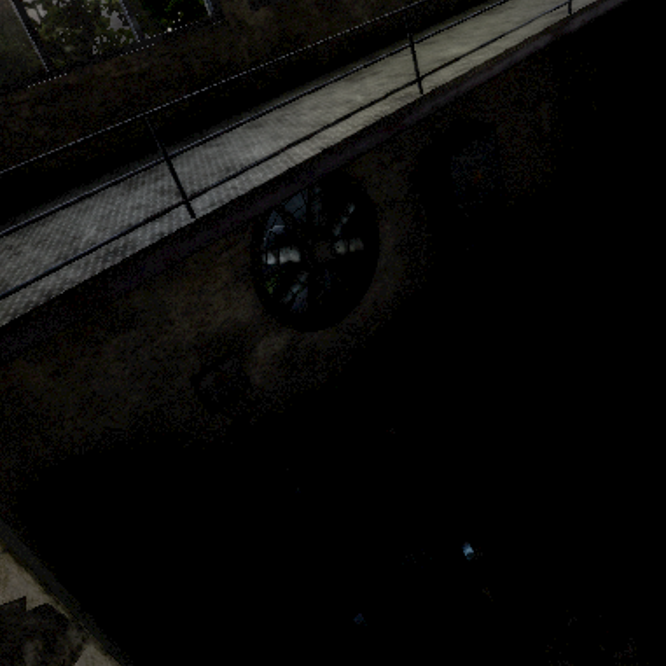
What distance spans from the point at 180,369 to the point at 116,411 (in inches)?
32.1

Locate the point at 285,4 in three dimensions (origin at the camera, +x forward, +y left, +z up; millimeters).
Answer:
(6215, 539, 3785)

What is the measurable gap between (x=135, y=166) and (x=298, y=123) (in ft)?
5.41

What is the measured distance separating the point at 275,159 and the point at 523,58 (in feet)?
10.2

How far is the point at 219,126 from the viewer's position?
5.87m

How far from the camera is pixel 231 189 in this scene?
12.5 ft

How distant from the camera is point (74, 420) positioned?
591 cm

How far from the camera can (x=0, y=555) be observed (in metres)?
2.76

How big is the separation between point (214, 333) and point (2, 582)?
4109mm

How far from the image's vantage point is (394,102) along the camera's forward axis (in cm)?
460

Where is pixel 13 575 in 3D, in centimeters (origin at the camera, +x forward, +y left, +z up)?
(283, 154, -115)

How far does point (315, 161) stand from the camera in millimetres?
3980

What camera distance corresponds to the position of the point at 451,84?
186 inches

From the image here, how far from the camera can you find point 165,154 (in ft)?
10.8

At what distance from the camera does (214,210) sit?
3.56 m

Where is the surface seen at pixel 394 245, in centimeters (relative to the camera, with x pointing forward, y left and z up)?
(841, -94, 137)
